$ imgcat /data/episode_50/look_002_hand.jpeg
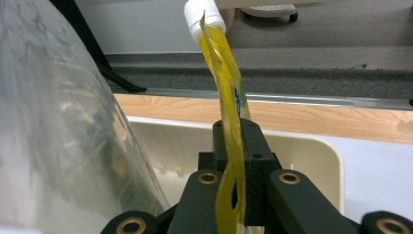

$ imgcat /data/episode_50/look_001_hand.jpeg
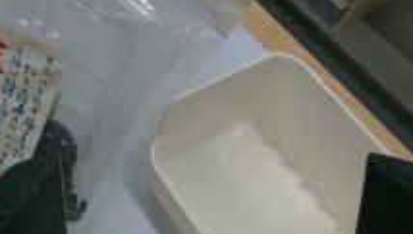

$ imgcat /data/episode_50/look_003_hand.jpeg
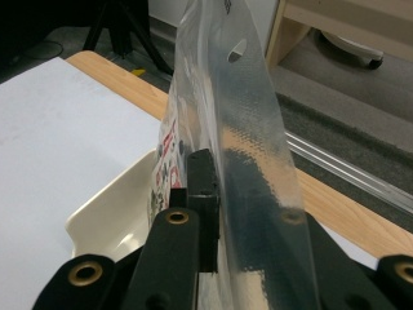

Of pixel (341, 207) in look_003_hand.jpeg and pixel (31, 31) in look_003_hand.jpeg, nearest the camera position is pixel (341, 207) in look_003_hand.jpeg.
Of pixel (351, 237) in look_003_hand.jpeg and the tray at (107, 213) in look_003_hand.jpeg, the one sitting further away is pixel (351, 237) in look_003_hand.jpeg.
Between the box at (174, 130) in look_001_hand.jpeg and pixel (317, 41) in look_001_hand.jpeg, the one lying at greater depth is pixel (317, 41) in look_001_hand.jpeg.
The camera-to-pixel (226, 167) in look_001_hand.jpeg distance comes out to thirty-eight centimetres.
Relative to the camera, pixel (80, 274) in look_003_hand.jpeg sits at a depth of six centimetres.
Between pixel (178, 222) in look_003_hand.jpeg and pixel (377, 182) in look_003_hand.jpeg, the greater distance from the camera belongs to pixel (377, 182) in look_003_hand.jpeg.
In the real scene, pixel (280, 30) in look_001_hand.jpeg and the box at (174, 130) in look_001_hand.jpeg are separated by twenty-eight centimetres, point to point.
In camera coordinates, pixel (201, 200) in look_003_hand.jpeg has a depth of eight centimetres.
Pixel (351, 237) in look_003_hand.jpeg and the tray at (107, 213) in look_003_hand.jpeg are twenty-nine centimetres apart.
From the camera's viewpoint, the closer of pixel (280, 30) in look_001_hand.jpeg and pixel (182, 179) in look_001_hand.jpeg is pixel (182, 179) in look_001_hand.jpeg.
